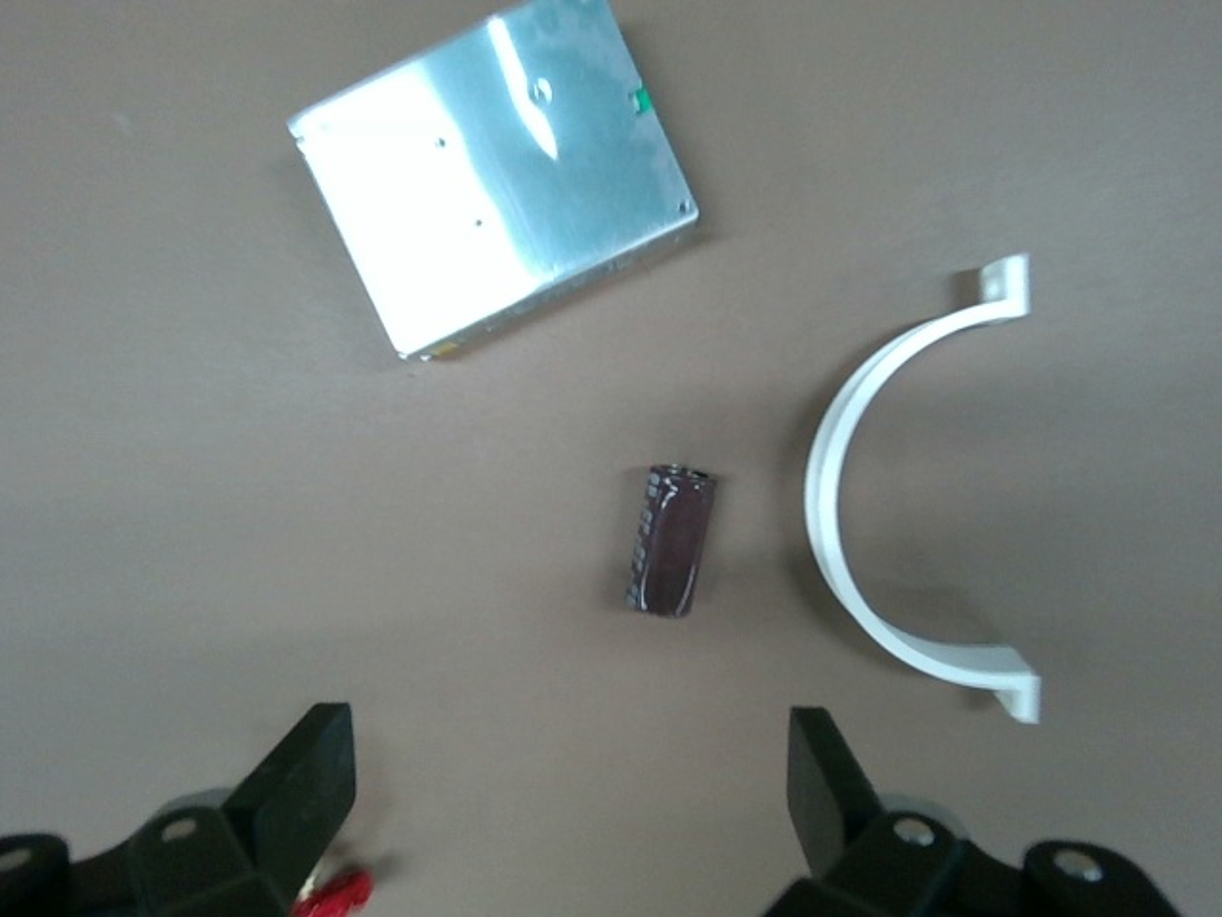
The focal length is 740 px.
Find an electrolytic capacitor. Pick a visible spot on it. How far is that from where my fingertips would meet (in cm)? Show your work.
Where the fingertips would meet: at (570, 746), depth ≈ 16.4 cm
Electrolytic capacitor: at (673, 539), depth ≈ 31.6 cm
Ahead = object depth − fingertip depth = 31.6 − 16.4 = 15.2 cm
Right of the fingertips ≈ 3.4 cm
Down from the fingertips ≈ -3.1 cm
Straight-line distance = √(ahead² + right² + down²) = √(15.2² + 3.4² + (-3.1)²) = 15.9 cm
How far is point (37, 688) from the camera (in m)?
0.35
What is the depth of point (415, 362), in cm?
33.0
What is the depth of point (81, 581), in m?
0.34
